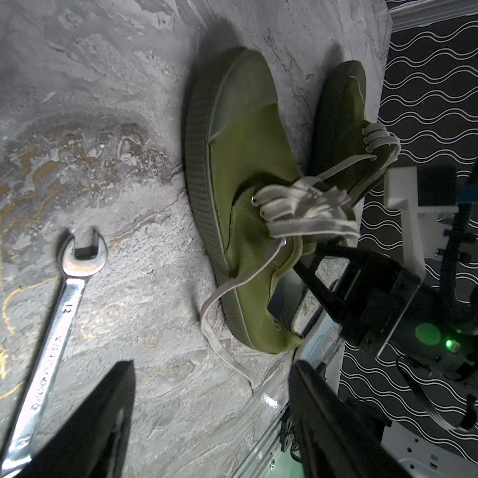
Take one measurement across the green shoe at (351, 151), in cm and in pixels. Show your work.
Real size ≈ 14.0 cm
Opposite edges: (322, 91), (370, 189)
Size in pixels = sqrt((370 - 322)^2 + (189 - 91)^2) = 109 px
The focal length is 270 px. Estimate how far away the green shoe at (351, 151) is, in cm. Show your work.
Distance from the camera = focal length * real size / size in pixels = 270 * 14.0 / 109 = 34.7 cm
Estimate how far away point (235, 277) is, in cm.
23.0
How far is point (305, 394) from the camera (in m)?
0.081
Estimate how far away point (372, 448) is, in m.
0.059
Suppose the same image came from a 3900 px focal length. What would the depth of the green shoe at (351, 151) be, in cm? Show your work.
Distance from the camera = focal length * real size / size in pixels = 3900 * 14.0 / 109 = 500.9 cm
